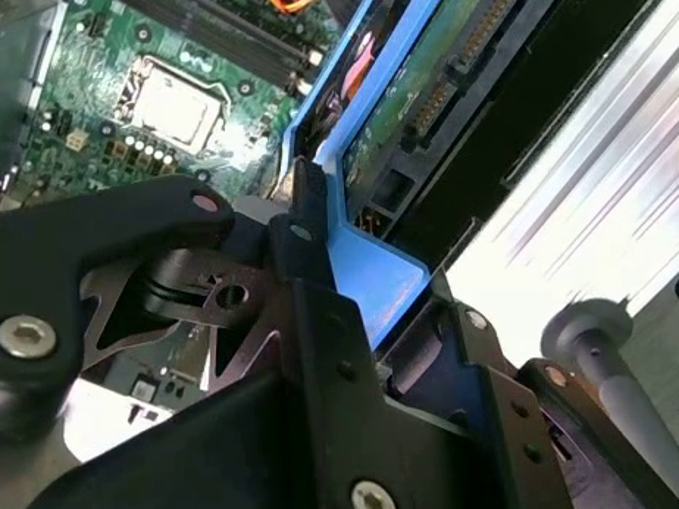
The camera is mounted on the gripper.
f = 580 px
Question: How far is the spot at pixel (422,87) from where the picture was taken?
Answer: The spot at pixel (422,87) sits about 13.2 cm away.

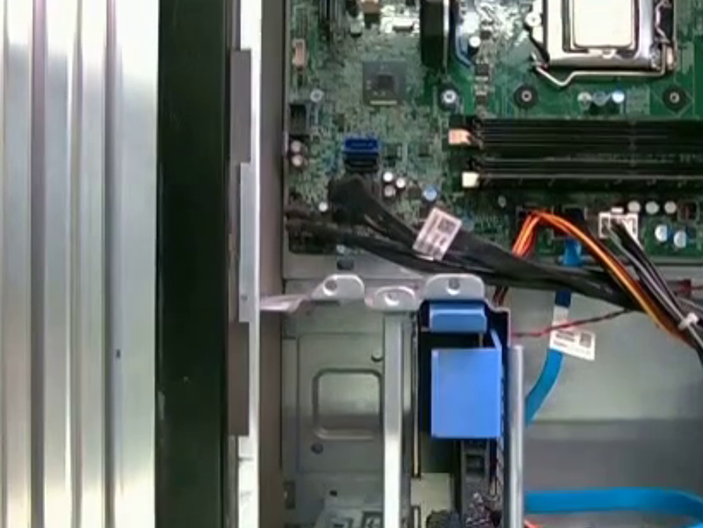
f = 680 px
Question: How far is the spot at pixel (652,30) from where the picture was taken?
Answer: The spot at pixel (652,30) sits about 32.8 cm away.

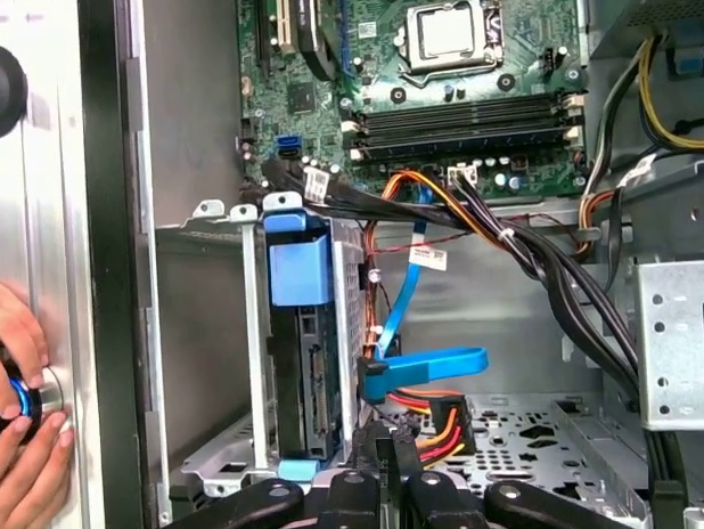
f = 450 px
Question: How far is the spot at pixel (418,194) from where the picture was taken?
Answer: The spot at pixel (418,194) sits about 30.7 cm away.

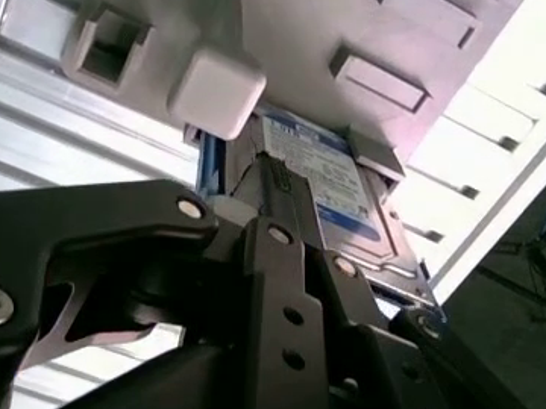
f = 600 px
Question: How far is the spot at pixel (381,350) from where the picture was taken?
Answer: The spot at pixel (381,350) sits about 10.0 cm away.

